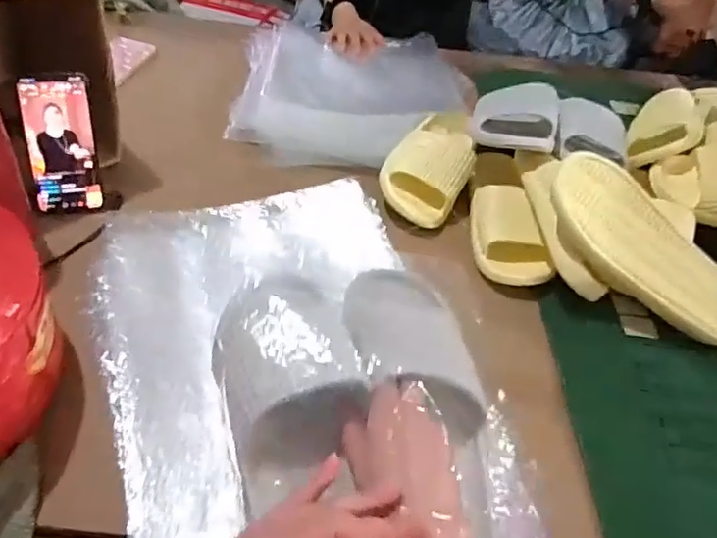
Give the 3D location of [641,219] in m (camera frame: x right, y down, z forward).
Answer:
(0.301, -0.054, 0.650)

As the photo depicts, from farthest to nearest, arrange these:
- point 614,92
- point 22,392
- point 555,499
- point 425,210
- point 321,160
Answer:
1. point 614,92
2. point 321,160
3. point 425,210
4. point 555,499
5. point 22,392

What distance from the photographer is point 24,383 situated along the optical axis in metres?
0.490

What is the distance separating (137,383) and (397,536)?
27.7 centimetres

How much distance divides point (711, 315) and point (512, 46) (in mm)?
2280

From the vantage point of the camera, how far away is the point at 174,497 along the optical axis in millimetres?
464

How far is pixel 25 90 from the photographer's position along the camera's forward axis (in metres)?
0.638

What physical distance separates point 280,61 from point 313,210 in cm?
44.7

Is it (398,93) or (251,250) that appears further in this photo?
(398,93)

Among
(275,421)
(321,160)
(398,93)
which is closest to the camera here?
(275,421)

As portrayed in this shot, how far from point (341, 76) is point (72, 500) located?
75.2 centimetres

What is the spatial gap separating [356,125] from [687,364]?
523 millimetres

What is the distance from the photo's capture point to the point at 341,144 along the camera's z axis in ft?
2.830

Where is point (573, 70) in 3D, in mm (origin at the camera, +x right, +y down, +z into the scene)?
(442, -411, 1235)

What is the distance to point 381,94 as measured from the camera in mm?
935

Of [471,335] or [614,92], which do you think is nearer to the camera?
[471,335]

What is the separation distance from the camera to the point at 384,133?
2.886 feet

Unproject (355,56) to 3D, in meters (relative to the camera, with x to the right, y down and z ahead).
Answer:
(-0.006, -0.397, 1.092)

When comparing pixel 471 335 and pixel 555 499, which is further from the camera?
pixel 471 335

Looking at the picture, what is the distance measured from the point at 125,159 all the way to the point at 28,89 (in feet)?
0.519

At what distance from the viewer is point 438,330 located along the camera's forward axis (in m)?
0.508

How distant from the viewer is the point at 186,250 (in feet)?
2.066

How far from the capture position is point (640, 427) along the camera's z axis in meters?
0.626
